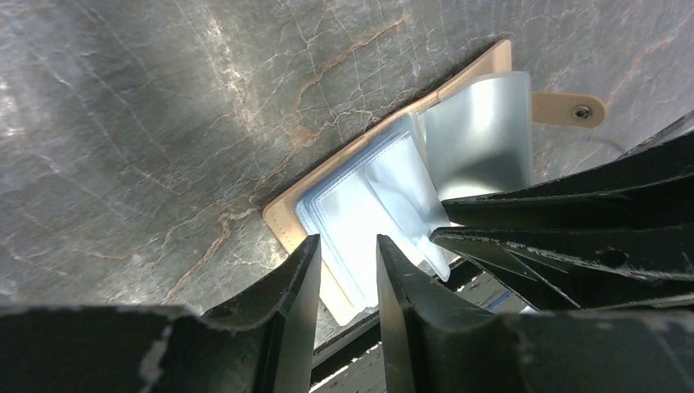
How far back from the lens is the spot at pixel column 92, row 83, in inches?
4 inches.
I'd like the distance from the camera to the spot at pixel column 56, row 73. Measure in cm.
10 centimeters.
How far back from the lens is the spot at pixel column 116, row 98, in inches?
4 inches.
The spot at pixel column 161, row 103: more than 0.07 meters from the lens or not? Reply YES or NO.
YES.
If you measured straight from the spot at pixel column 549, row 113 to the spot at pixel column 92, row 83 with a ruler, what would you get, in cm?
22 centimeters.
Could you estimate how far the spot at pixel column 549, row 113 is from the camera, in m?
0.21 meters.
